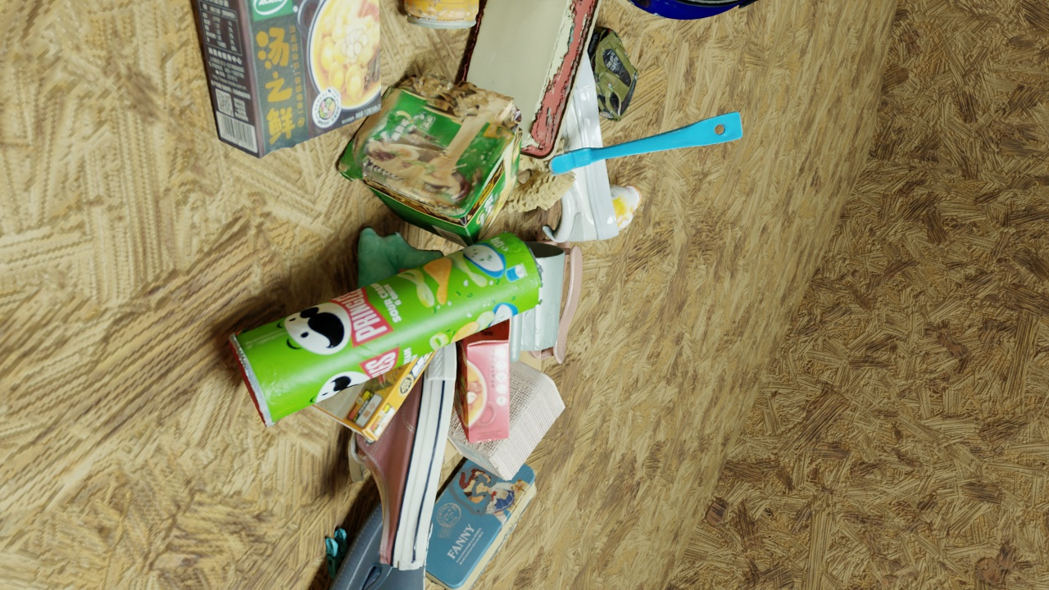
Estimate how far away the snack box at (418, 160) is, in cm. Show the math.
Edge pixels: (382, 101), (510, 195)
True size across the line of sight ≈ 13.2 cm
Size in the image = sqrt((510 - 382)^2 + (195 - 101)^2) = 159 px
Focal length ≈ 750 px
Depth = focal length * true size / size in the image = 750 * 13.2 / 159 = 62.3 cm
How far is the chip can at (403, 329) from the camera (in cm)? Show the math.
Edge pixels: (246, 383), (534, 256)
True size across the line of sight ≈ 24.3 cm
Size in the image = sqrt((534 - 246)^2 + (383 - 256)^2) = 315 px
Depth = focal length * true size / size in the image = 750 * 24.3 / 315 = 57.9 cm
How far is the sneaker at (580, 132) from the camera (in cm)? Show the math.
Edge pixels: (584, 51), (614, 237)
True size across the line of sight ≈ 20.1 cm
Size in the image = sqrt((614 - 584)^2 + (237 - 51)^2) = 188 px
Depth = focal length * true size / size in the image = 750 * 20.1 / 188 = 80.2 cm
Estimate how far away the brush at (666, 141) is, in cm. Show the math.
Edge pixels: (518, 187), (740, 137)
True size across the line of sight ≈ 22.1 cm
Size in the image = sqrt((740 - 518)^2 + (187 - 137)^2) = 228 px
Depth = focal length * true size / size in the image = 750 * 22.1 / 228 = 72.7 cm
